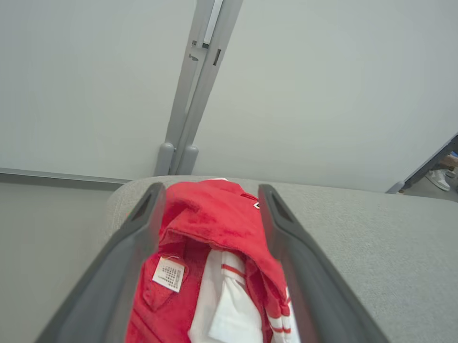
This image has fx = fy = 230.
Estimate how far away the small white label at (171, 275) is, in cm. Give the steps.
True size ≈ 2.6 cm
Opposite edges: (155, 269), (182, 279)
Apparent size = √((182 − 155)² + (279 − 269)²) = 29 px
Depth = focal length × true size / apparent size = 230 × 2.6 / 29 = 20.6 cm
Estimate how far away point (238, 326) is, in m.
0.18
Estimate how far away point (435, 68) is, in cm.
61.2
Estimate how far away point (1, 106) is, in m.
0.51
